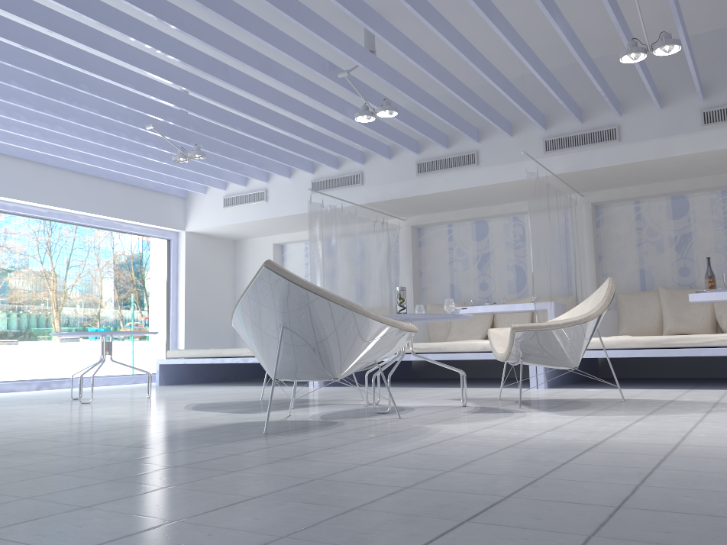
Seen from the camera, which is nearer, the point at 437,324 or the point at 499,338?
the point at 499,338

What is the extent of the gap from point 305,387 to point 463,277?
8.68 ft

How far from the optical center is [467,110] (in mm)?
7121

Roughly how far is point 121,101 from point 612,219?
5147 mm

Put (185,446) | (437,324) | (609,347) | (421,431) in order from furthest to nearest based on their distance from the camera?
(437,324) > (609,347) > (421,431) > (185,446)

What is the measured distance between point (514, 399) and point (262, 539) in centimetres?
342

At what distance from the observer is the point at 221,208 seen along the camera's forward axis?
884 cm

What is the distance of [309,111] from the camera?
6251mm

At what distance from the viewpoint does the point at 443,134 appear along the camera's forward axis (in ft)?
23.3

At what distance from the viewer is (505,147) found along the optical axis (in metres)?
6.86

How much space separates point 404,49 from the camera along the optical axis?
4861 millimetres

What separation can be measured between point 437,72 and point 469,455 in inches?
152

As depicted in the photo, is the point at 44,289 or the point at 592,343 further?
the point at 44,289

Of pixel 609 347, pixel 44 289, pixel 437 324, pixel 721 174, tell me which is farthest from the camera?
pixel 44 289

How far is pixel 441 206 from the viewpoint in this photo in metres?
7.93

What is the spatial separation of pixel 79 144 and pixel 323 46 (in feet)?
9.17

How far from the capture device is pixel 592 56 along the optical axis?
645 cm

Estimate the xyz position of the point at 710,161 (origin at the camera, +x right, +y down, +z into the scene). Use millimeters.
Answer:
(3206, -1027, 6235)

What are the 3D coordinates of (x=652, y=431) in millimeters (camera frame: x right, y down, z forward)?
(1132, 623, 2653)

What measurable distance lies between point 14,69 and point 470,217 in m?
4.97

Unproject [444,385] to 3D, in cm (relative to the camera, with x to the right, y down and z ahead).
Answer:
(76, 105, 630)

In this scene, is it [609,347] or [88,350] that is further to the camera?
[88,350]

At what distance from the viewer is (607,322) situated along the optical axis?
7.17 meters
